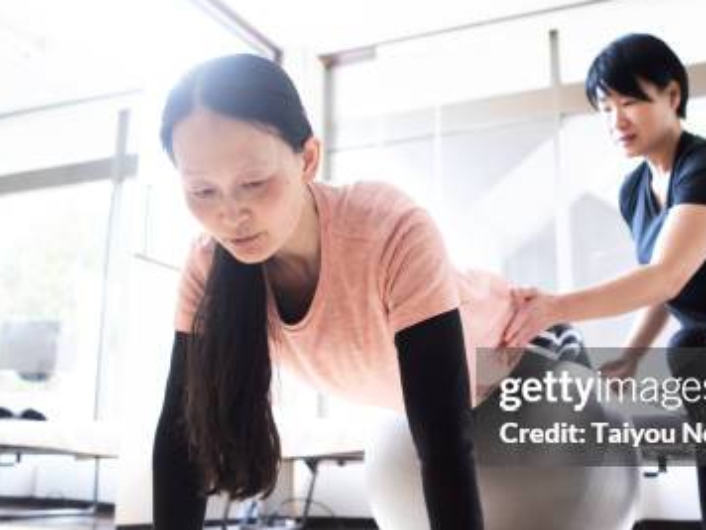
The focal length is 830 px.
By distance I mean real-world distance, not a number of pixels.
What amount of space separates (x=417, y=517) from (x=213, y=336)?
850 millimetres

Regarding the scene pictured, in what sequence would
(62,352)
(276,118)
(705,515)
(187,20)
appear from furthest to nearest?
(187,20), (62,352), (705,515), (276,118)

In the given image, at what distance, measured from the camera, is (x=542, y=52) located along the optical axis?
4676 millimetres

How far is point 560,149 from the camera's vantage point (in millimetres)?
4487

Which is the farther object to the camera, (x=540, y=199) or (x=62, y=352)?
(x=540, y=199)

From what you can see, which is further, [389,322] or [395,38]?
[395,38]

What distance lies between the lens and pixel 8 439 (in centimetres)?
291

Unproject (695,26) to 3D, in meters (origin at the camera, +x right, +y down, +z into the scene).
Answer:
(1.80, -1.25, 4.35)

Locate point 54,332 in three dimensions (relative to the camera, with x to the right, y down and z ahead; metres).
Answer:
(-1.15, 0.26, 3.22)

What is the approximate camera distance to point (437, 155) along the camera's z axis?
4.81 meters

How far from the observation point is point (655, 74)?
169 centimetres

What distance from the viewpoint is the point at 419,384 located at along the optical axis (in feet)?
3.50

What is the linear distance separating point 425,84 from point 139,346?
229cm

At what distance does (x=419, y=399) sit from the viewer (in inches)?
41.9

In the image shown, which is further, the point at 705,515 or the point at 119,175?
the point at 119,175

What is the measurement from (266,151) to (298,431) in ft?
9.39

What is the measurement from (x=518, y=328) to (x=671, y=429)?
5.37 ft

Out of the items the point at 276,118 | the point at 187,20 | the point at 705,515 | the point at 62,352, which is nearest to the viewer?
the point at 276,118

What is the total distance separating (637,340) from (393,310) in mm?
1037

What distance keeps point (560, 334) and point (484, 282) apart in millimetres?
490

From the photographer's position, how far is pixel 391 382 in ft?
4.61

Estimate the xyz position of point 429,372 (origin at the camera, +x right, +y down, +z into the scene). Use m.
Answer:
(0.10, 0.14, 1.06)

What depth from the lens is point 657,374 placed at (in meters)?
1.77
